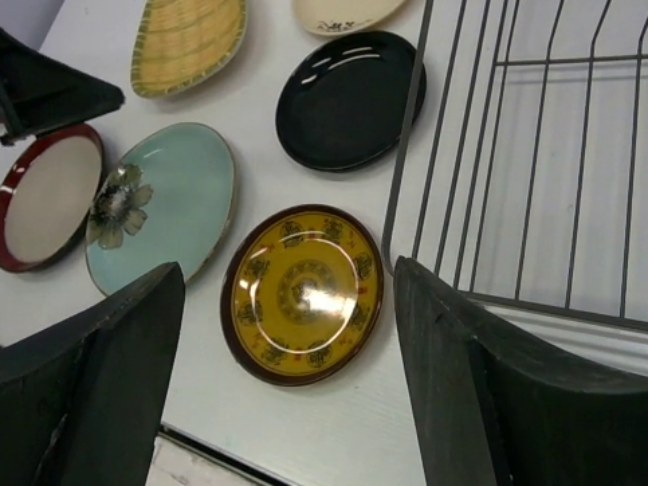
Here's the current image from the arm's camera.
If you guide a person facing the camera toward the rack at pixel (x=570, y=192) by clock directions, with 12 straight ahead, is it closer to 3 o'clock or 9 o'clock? 9 o'clock
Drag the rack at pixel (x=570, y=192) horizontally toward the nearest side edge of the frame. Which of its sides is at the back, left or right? left
